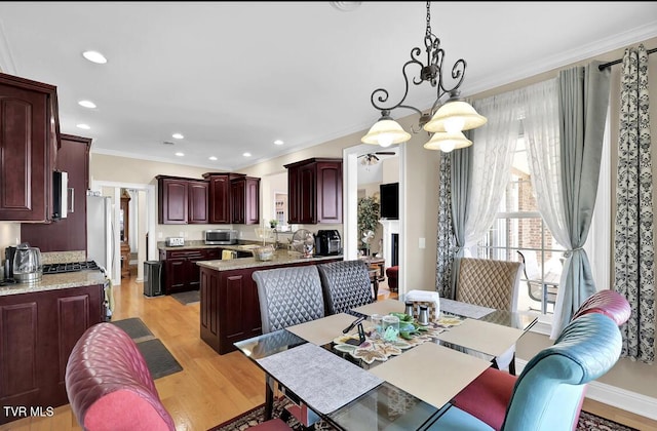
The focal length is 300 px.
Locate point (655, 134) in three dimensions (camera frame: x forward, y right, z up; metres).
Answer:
(2.00, 2.20, 0.54)

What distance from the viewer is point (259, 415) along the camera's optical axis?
2.09 metres

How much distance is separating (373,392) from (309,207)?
340 centimetres

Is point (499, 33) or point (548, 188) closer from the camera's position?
point (499, 33)

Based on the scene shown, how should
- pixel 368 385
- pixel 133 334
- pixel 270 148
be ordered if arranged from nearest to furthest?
1. pixel 368 385
2. pixel 133 334
3. pixel 270 148

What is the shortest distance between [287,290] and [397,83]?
2165 mm

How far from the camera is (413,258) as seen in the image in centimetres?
343

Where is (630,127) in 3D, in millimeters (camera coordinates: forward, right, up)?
(2004, 2031, 590)

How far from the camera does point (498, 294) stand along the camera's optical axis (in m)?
2.22

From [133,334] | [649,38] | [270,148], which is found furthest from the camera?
[270,148]

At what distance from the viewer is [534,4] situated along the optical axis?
1.61 metres

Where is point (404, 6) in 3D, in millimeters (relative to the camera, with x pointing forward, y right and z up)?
(1696, 435, 1188)

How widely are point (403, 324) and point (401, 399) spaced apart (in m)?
0.56

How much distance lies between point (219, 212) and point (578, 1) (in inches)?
244

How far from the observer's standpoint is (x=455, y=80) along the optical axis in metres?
2.74

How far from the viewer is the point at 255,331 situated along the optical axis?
3336 mm

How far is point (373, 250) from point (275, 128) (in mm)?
4720

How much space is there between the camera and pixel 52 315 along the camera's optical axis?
2.15 m

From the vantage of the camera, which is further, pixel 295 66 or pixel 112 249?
pixel 112 249

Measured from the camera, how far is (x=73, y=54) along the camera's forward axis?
2.29m

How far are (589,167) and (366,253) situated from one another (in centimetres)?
517

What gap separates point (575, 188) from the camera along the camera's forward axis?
7.29 ft
